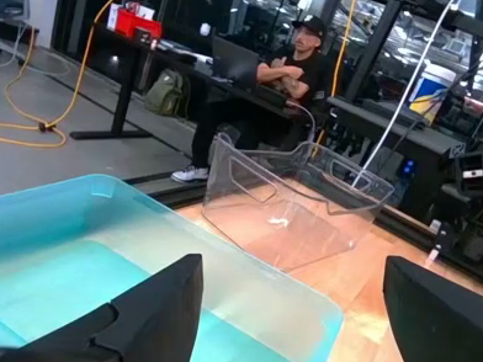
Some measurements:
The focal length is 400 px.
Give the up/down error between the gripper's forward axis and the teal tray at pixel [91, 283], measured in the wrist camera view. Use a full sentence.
The gripper's vertical error to the teal tray at pixel [91, 283], expressed in its own frame, is 12.5 centimeters down.
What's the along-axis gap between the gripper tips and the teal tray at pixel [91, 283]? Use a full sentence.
Depth-wise, along the approach, the teal tray at pixel [91, 283] lies in front of the fingers by 19.8 centimeters.
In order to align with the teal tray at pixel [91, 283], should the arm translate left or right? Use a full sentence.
To reach the teal tray at pixel [91, 283], the hand has to go left.
